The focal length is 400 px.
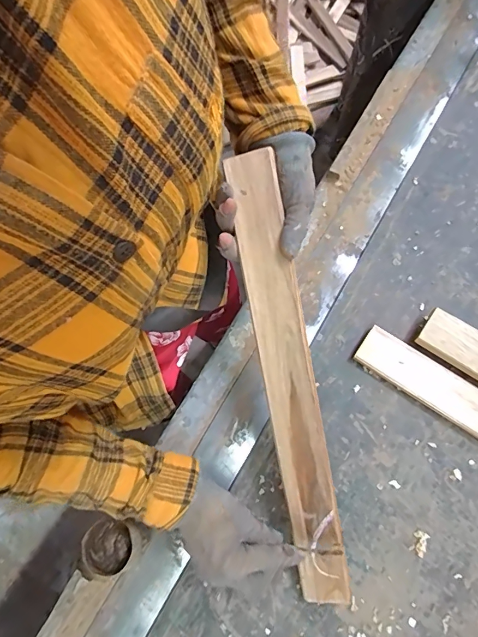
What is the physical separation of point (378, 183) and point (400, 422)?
0.34 metres

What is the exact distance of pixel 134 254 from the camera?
0.20m

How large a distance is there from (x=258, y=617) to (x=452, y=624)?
206mm

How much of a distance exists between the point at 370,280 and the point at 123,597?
1.571ft

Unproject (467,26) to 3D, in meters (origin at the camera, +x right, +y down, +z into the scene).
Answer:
(0.384, -0.490, 0.675)

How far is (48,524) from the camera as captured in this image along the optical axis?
1137 millimetres

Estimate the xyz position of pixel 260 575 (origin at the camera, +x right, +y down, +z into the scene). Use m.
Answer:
(0.020, 0.242, 0.380)

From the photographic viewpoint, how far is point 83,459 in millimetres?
354

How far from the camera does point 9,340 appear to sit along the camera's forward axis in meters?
0.17

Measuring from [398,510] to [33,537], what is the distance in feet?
3.59

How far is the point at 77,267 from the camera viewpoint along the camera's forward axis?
17.9 cm

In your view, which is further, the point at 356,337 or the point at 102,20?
the point at 356,337

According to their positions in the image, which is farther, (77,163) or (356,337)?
(356,337)

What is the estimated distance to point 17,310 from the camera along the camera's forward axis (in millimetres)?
171

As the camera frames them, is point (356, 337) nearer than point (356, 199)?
Yes

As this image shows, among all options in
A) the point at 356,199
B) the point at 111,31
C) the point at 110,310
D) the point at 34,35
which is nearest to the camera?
the point at 34,35

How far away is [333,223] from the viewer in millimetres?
568

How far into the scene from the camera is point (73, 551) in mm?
1098

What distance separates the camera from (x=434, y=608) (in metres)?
0.43

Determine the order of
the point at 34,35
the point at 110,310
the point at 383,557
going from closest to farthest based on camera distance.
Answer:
the point at 34,35 → the point at 110,310 → the point at 383,557

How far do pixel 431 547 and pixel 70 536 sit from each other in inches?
40.12

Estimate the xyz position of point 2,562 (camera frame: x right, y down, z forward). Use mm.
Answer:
(-664, 686, 1130)

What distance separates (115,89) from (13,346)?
11.7 centimetres
